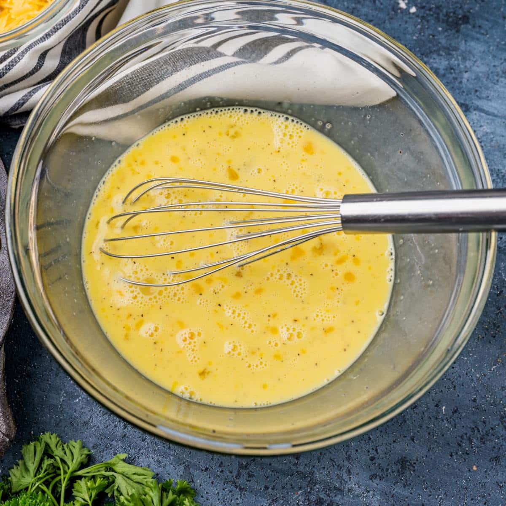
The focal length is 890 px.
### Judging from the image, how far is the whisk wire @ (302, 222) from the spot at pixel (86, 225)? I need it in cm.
I'd say 12.5 cm.

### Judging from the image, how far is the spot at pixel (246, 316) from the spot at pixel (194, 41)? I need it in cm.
I'd say 15.8 cm.

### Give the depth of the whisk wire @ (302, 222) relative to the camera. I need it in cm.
Close to 50.7 cm.

